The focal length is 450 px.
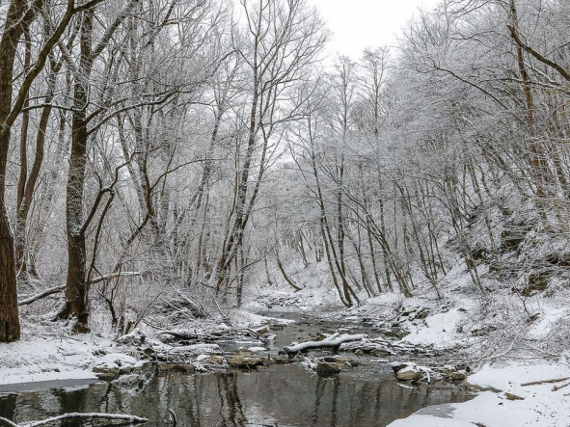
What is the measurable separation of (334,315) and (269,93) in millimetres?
11398

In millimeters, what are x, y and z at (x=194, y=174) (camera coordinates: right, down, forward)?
(-3953, -1688, 19652)

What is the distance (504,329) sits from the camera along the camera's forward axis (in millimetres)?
8973

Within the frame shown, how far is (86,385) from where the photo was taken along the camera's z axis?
851 cm

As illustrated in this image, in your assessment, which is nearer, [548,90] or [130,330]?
[548,90]

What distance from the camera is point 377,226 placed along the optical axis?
2035 cm

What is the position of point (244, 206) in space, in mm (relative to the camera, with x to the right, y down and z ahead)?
(-1807, -304, 20108)

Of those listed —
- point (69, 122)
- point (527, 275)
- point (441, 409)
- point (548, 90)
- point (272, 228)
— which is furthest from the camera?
point (272, 228)

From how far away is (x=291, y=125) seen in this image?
23781 millimetres

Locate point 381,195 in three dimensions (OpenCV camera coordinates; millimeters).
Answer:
(4280, -812, 19660)

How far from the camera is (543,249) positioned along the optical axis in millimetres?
9297

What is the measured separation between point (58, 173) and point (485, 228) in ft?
50.4

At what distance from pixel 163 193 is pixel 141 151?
15.9 feet

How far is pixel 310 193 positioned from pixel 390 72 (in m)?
7.54

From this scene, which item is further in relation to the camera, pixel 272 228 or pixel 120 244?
pixel 272 228

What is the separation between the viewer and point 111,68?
462 inches

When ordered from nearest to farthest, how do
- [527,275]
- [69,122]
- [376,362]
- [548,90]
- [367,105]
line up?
[548,90], [527,275], [376,362], [69,122], [367,105]

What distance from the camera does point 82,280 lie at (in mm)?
11618

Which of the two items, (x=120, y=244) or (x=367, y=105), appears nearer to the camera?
(x=120, y=244)

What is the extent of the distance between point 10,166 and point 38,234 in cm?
603

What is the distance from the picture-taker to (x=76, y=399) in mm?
7554

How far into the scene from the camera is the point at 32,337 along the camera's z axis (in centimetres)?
978

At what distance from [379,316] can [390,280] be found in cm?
382
